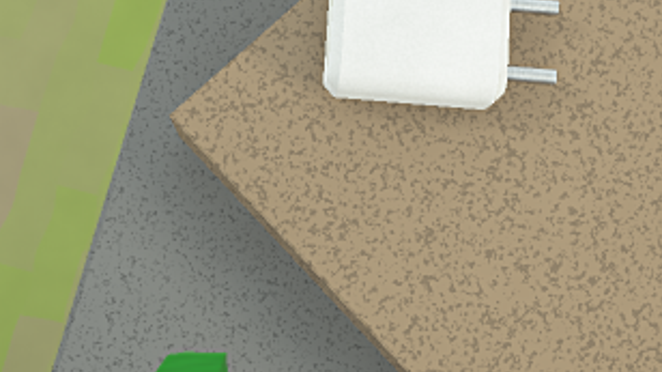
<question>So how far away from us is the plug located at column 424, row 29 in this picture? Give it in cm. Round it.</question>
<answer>24</answer>
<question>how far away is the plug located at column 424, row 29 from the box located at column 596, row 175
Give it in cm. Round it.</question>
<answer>7</answer>
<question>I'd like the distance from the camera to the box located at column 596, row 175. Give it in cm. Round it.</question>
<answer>26</answer>
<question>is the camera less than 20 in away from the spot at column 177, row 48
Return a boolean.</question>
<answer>True</answer>
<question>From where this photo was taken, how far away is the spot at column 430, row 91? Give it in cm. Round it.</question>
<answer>24</answer>
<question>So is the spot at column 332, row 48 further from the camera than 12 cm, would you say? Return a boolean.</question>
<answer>True</answer>
